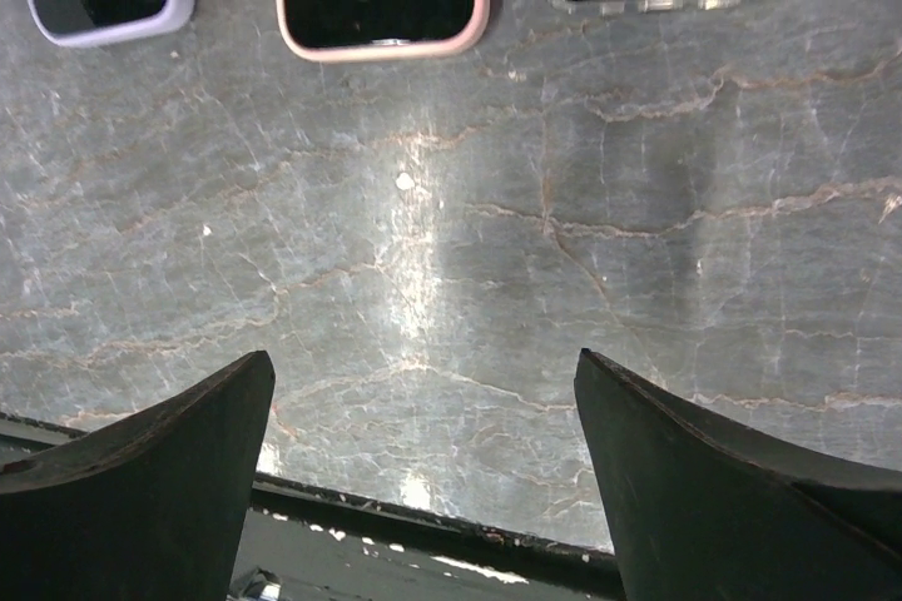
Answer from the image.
**Question:** Is the gripper pointing at the pink-edged phone at pixel (333, 30) tightly enough, meaning within 4 cm? (yes/no)
**Answer:** No

**Question:** Determine whether the phone case at pixel (426, 49) is within 20 cm of the end-effector fingertips. (yes/no)
**Answer:** Yes

**Question:** How far does the TCP still need to travel forward to reach the level of the pink-edged phone at pixel (333, 30)? I need it in centimeters. Digits only.
**Answer:** 11.2

